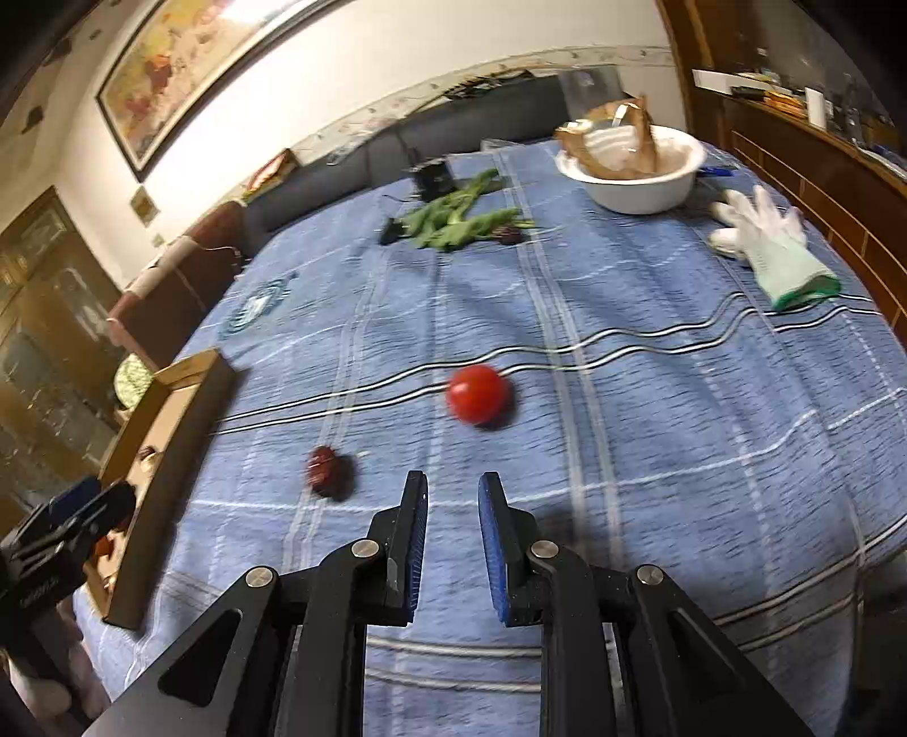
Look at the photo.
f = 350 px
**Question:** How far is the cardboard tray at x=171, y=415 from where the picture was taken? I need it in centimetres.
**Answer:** About 34.2 cm.

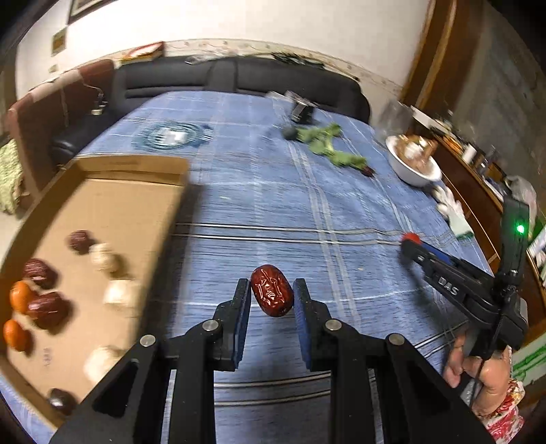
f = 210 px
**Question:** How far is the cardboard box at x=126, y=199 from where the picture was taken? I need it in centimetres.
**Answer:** About 21.2 cm.

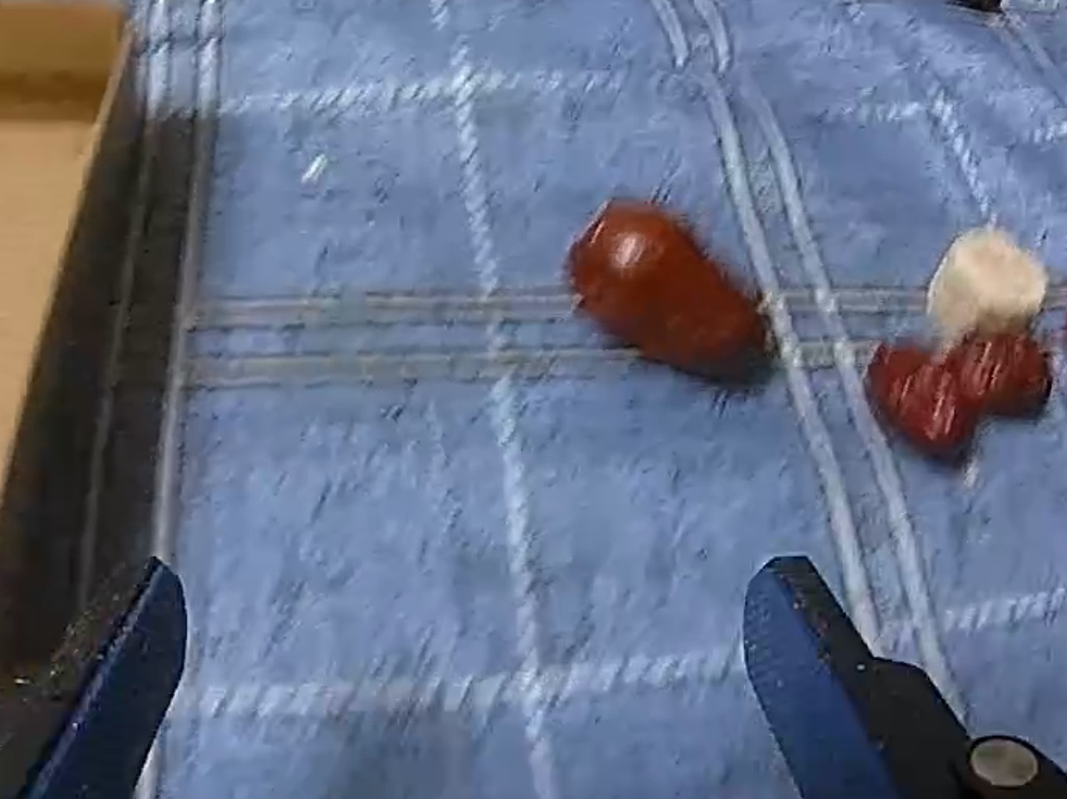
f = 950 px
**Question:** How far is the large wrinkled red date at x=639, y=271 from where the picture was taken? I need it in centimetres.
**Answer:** About 19.7 cm.

